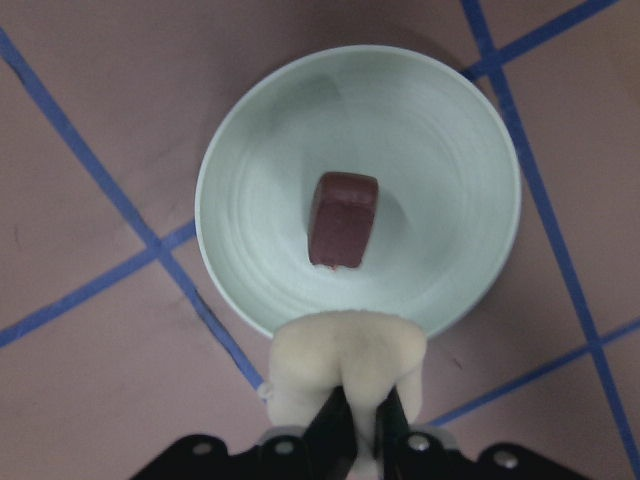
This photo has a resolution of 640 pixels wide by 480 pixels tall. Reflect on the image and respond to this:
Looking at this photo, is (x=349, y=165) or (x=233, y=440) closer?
(x=349, y=165)

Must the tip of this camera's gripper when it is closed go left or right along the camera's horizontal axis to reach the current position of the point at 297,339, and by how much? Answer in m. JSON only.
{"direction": "left", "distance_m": 0.021}

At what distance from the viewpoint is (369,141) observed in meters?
0.290

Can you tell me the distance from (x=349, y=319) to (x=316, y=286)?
6.10 inches

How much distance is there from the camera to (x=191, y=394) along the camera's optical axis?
1.135 feet

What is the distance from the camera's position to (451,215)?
31.1 cm

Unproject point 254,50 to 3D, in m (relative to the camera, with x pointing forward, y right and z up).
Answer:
(0.269, -0.041, 0.110)

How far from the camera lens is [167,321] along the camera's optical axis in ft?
1.060

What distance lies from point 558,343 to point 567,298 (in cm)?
3.9

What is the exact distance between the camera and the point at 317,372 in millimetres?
158

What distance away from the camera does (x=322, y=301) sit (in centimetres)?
32.4

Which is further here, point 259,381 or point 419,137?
point 259,381

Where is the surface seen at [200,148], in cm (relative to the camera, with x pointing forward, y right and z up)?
(28.5, -7.6, 5.6)

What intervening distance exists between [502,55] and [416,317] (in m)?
0.178

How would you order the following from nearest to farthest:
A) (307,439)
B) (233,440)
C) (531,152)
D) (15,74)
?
(307,439), (15,74), (531,152), (233,440)

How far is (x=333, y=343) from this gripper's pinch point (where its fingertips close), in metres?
0.024

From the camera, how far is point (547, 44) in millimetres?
282

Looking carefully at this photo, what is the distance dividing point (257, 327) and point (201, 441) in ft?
0.623

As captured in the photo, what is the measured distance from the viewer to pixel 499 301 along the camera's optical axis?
0.342 m

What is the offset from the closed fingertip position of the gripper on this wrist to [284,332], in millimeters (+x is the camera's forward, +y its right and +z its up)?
(3, -26, 25)

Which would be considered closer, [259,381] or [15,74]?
[15,74]

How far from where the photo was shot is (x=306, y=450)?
4.36 inches

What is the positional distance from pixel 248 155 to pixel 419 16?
5.11 inches

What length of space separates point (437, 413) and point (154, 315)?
0.233m

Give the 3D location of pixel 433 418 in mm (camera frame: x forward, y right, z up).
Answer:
(373, 88, -145)

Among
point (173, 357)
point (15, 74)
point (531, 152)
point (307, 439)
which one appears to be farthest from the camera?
point (173, 357)

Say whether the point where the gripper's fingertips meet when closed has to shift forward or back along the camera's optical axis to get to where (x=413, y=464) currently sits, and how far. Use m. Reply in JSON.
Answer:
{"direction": "back", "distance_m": 0.054}
